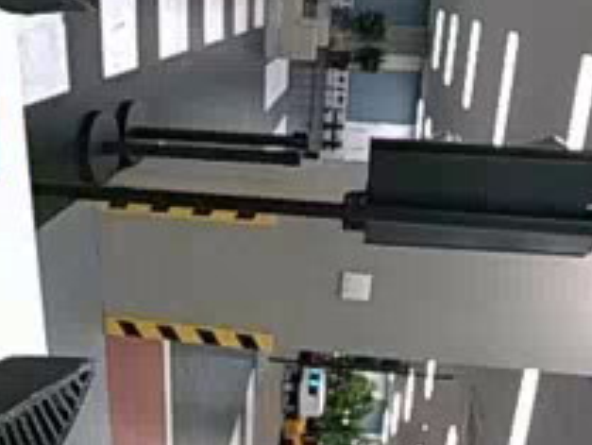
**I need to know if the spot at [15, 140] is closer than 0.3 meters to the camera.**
no

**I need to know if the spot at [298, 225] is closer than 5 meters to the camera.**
yes

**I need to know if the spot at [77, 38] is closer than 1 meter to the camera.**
no

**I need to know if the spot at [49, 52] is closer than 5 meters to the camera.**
yes

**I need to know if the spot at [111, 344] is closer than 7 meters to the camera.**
yes

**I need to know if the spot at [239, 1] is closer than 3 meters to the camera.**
no

